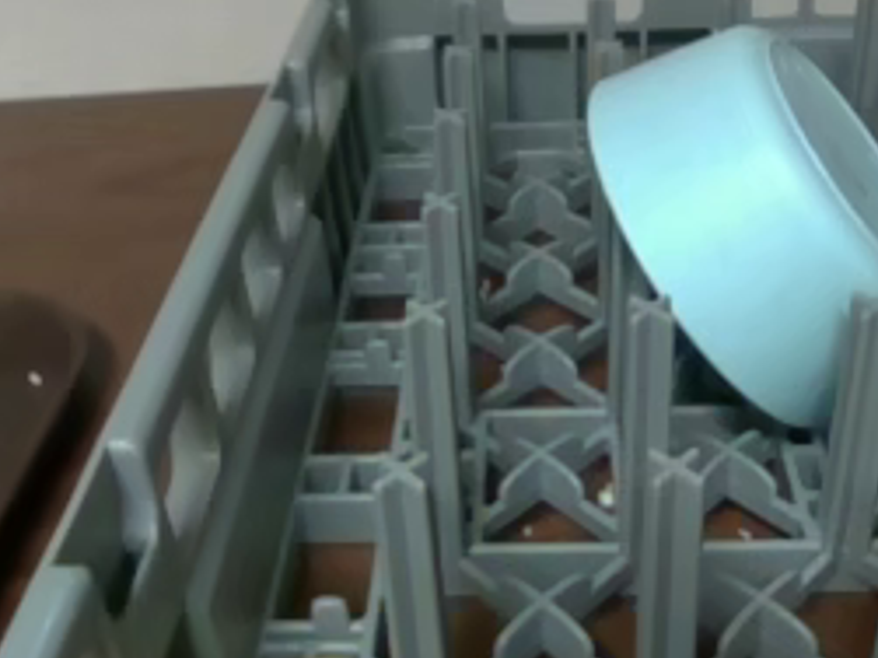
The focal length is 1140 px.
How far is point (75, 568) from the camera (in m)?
0.192
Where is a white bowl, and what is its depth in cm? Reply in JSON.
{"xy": [764, 211], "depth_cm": 28.1}
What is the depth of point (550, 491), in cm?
31.7
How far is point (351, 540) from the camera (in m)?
0.321
